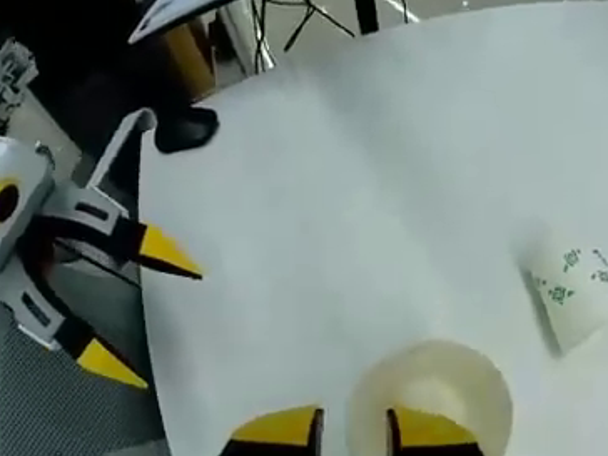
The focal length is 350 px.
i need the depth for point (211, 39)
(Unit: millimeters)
1783 millimeters
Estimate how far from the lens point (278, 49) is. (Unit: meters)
1.793 meters
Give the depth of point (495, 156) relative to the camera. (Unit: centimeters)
31.0 centimeters
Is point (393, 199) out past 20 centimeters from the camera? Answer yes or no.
yes
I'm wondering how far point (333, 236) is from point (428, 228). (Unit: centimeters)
8.5 centimeters
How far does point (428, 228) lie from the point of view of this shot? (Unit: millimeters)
292 millimeters
